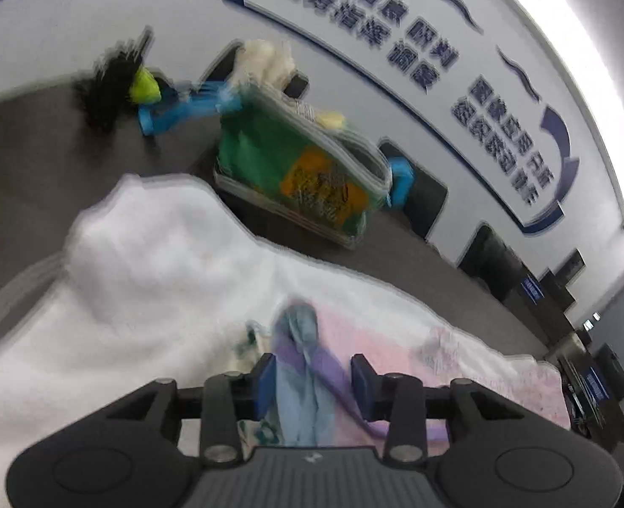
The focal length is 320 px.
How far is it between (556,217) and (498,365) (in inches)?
125.05

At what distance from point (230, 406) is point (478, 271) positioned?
1710 millimetres

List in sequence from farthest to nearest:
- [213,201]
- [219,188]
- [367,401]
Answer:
[219,188]
[213,201]
[367,401]

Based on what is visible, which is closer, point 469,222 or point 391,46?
point 391,46

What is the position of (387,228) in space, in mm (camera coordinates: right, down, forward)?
(193, -67, 793)

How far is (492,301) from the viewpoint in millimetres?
1033

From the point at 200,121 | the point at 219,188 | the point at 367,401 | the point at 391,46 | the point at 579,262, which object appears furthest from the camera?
the point at 579,262

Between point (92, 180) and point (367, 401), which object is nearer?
point (367, 401)

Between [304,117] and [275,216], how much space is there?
152 mm

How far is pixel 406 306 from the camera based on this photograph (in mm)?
463

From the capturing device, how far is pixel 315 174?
0.446 m

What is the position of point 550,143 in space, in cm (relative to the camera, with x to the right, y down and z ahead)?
(225.1, -113.1, 222.8)

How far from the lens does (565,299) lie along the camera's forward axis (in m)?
2.321

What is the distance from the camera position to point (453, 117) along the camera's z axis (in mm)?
2182

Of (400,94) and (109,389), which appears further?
(400,94)

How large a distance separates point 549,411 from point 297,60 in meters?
2.315

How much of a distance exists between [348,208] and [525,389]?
506 mm

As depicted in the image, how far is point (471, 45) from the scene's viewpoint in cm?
182.8

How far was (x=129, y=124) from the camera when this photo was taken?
0.422m

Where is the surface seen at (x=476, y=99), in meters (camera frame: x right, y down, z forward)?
(1.307, -1.284, 2.085)

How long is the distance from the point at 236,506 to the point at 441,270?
878mm

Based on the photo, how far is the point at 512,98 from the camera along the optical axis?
204.6cm

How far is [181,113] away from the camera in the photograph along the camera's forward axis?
0.390 meters
